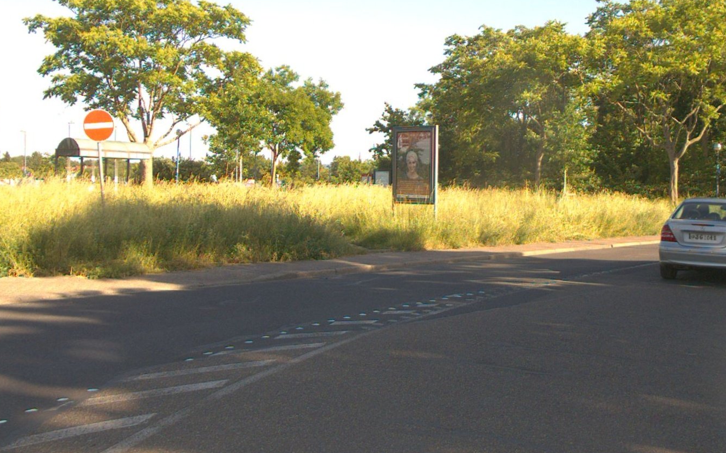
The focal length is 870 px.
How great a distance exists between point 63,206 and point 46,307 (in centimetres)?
773

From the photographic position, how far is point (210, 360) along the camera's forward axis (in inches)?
303

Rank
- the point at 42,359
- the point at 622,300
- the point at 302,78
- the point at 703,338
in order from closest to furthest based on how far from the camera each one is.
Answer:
the point at 42,359
the point at 703,338
the point at 622,300
the point at 302,78

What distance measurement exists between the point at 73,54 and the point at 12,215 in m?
30.7

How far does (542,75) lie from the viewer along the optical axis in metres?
44.5

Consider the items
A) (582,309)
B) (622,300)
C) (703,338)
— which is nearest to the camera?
(703,338)

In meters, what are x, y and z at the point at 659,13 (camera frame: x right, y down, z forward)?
(15.79, -10.79, 45.63)

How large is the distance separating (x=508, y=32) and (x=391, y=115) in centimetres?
1132

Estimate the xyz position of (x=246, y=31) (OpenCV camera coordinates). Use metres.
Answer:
(-6.19, -9.90, 46.23)

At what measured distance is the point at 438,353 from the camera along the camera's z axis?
26.9ft

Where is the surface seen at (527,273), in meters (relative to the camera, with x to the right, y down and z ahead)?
(3.03, 0.82, 16.09)

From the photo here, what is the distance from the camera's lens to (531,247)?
73.8 ft

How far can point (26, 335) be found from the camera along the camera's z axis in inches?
353

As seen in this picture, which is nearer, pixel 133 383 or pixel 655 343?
pixel 133 383

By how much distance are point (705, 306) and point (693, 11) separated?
3553 centimetres

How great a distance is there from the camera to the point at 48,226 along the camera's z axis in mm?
15189

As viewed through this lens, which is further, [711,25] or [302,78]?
[302,78]

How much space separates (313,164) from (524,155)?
15.9 metres

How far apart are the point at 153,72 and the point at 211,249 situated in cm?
3140

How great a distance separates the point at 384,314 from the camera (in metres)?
10.6

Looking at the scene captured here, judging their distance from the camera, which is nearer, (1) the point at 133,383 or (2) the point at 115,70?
(1) the point at 133,383

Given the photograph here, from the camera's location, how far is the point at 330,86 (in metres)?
55.4

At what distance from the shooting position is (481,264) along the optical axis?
1838 centimetres
